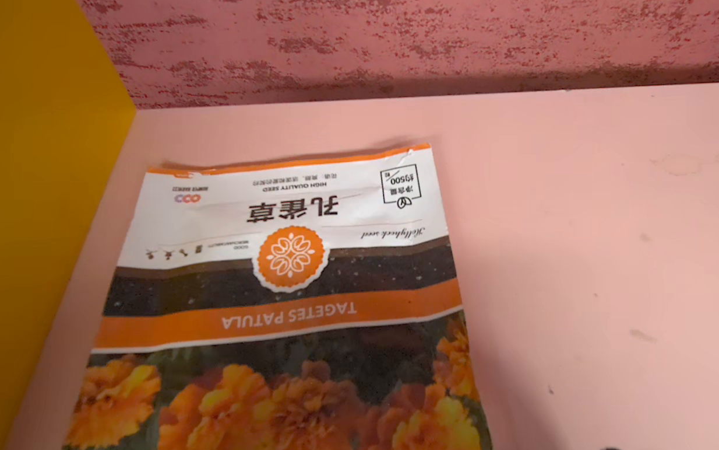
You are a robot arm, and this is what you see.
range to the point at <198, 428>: 10.6 centimetres
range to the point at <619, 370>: 10.8 centimetres
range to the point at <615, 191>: 14.9 centimetres
